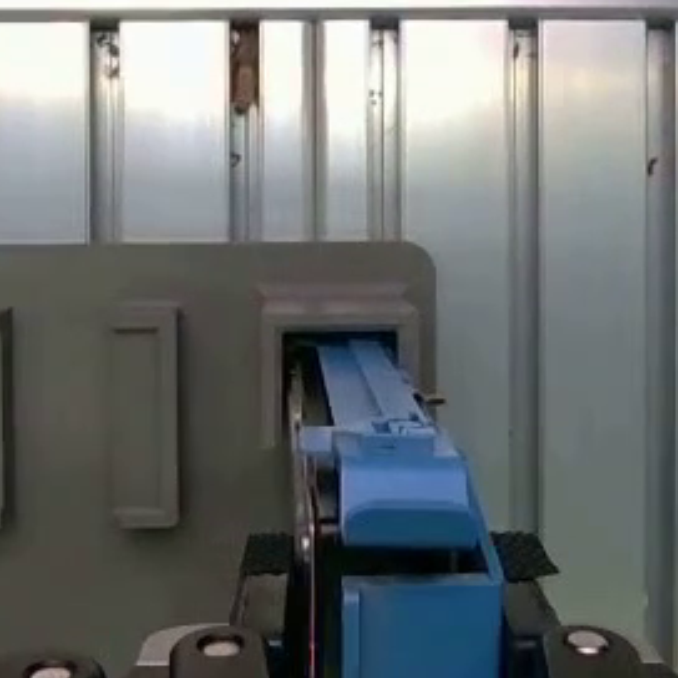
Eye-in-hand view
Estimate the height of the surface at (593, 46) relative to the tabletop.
0.0cm

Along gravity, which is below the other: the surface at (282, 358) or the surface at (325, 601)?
the surface at (282, 358)

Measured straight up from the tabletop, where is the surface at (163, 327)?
1.8cm

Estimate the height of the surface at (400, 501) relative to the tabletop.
15.5cm

